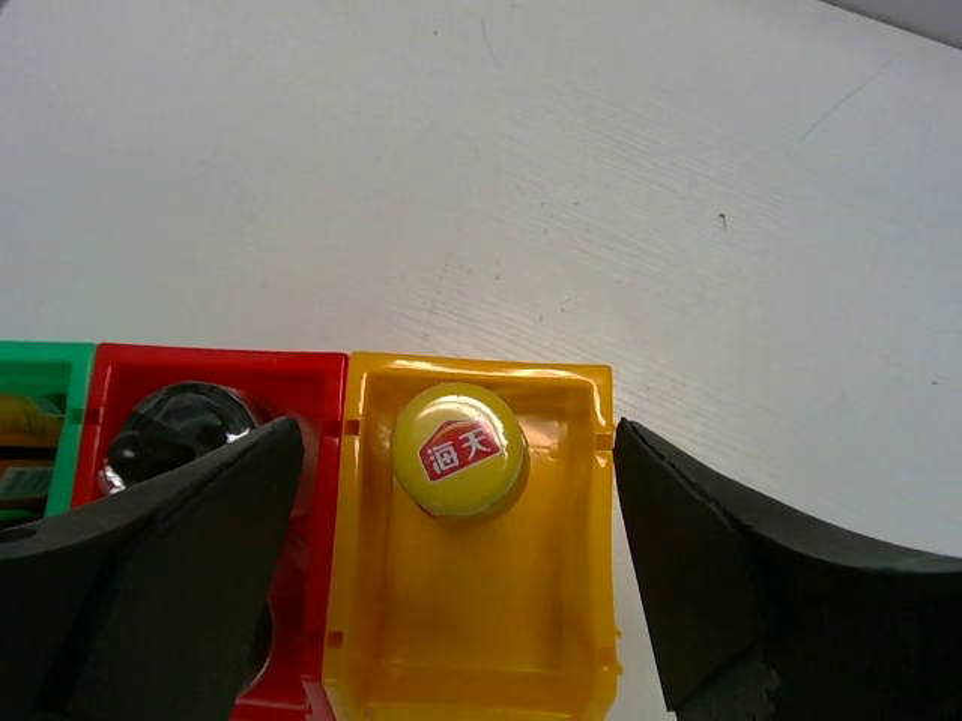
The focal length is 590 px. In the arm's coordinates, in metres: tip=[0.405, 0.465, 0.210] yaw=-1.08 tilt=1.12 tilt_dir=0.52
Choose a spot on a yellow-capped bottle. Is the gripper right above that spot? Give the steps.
Yellow-capped bottle: at (459, 446)
Where the gripper would land: (471, 454)
Gap right in the image ≈ -0.004 m
Gap up in the image ≈ 0.002 m
Image right, in the arm's axes = (cos(yaw), sin(yaw)) = (cos(-1.08), sin(-1.08)) = (0.471, -0.882)
Image up, in the arm's axes = (-sin(yaw), cos(yaw)) = (0.882, 0.471)
Move = gap right × image right + gap up × image up = -0.004 × (0.471, -0.882) + 0.002 × (0.882, 0.471) = (0.000, 0.004) m
Goal = tip + move = (0.405, 0.465) + (0.000, 0.004) = (0.405, 0.469) m
Distance to move = √(0.000² + 0.004²) = 0.004 m
Lined up (within 0.02 m)? 0.004 < 0.02, so yes
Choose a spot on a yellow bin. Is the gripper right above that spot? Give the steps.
Yellow bin: at (478, 619)
Where the gripper would land: (471, 454)
Gap right in the image ≈ -0.004 m
Gap up in the image ≈ -0.076 m
Image right, in the arm's axes = (cos(yaw), sin(yaw)) = (cos(-1.08), sin(-1.08)) = (0.471, -0.882)
Image up, in the arm's axes = (-sin(yaw), cos(yaw)) = (0.882, 0.471)
Move = gap right × image right + gap up × image up = -0.004 × (0.471, -0.882) + (-0.076) × (0.882, 0.471) = (-0.069, -0.032) m
Goal = tip + move = (0.405, 0.465) + (-0.069, -0.032) = (0.336, 0.433) m
Distance to move = √((-0.069)² + (-0.032)²) = 0.076 m
Lined up (within 0.02 m)? 0.076 ≥ 0.02, so no
